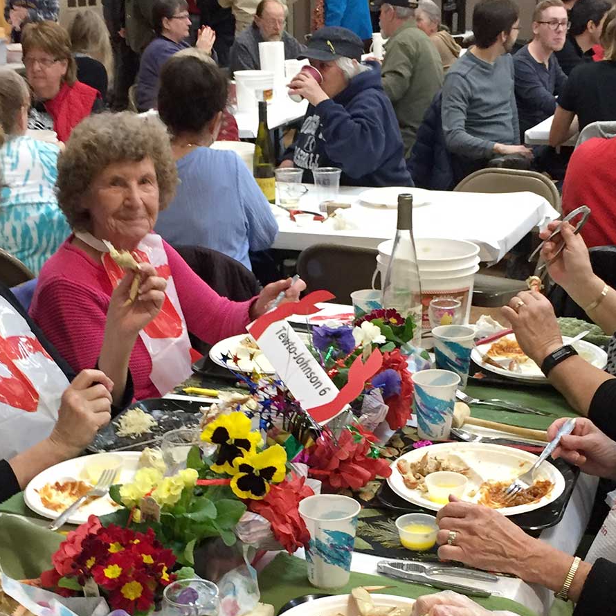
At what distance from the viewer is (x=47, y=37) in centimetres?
506

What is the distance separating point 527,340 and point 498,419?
0.22 meters

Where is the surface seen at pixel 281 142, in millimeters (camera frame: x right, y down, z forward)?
(-154, -949, 5590)

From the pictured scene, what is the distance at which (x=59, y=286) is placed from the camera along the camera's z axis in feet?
7.94

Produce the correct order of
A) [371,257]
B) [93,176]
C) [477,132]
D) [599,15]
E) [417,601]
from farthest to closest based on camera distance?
[599,15], [477,132], [371,257], [93,176], [417,601]

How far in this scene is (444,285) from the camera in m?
2.31

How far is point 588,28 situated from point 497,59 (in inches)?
74.8

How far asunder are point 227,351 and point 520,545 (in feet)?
3.52

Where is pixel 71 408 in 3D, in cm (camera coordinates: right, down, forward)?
(-44, 19, 180)

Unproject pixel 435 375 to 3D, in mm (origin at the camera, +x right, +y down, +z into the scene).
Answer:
(253, 134, 1923)

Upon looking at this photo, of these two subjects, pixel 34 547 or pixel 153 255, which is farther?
pixel 153 255

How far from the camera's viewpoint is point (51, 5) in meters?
9.62

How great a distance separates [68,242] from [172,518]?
4.64ft

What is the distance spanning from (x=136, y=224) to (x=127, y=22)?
8.47 m

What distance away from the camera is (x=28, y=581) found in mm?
1366

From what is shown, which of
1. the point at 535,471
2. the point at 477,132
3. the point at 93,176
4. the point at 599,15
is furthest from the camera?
the point at 599,15

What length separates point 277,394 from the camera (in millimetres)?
1614

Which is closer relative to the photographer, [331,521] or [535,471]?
[331,521]

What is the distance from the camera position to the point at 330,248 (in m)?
3.32

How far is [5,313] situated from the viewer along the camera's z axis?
7.10ft

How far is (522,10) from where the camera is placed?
10.4 m

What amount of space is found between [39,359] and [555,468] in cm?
117

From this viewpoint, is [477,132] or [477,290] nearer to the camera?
[477,290]
